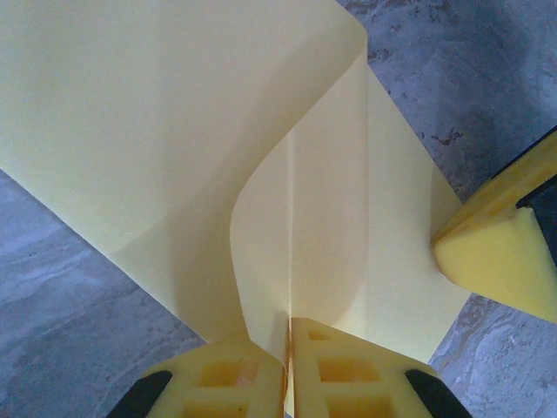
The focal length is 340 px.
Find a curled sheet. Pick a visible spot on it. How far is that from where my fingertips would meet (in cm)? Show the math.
Where the fingertips would meet: pixel (287, 338), depth ≈ 9.3 cm
Curled sheet: pixel (200, 137), depth ≈ 8.8 cm
Ahead = object depth − fingertip depth = 8.8 − 9.3 = -0.5 cm
Right of the fingertips ≈ -2.3 cm
Down from the fingertips ≈ -5.4 cm
Distance = √(ahead² + right² + down²) = √((-0.5)² + (-2.3)² + (-5.4)²) = 5.9 cm
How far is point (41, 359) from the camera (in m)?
0.075
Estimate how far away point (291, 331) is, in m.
0.084
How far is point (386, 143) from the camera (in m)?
0.114
